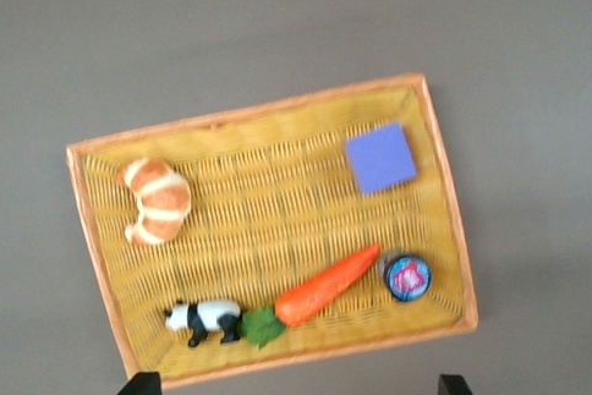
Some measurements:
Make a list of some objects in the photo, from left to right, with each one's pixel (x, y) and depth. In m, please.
toy croissant: [163, 196], 0.515 m
black and white toy animal: [202, 318], 0.545 m
yellow wicker basket: [277, 199], 0.566 m
orange toy carrot: [299, 305], 0.536 m
blue square block: [378, 159], 0.500 m
small round tin: [406, 275], 0.489 m

